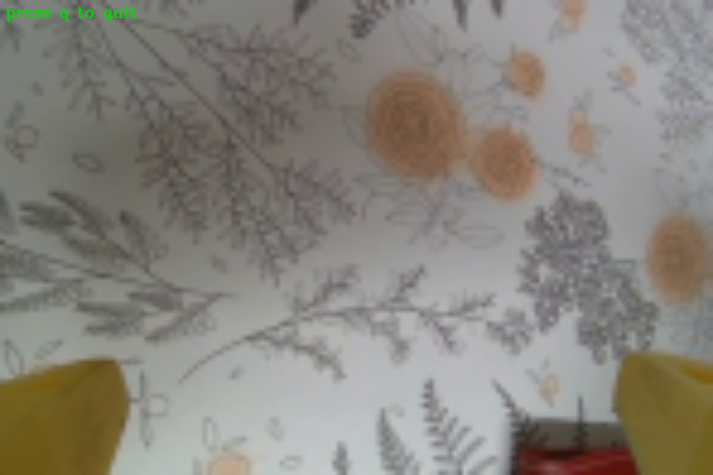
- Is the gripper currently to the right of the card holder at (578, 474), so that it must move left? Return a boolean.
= False
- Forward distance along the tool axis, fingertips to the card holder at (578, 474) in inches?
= 1.8
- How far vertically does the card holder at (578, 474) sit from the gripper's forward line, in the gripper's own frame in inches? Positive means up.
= -3.8
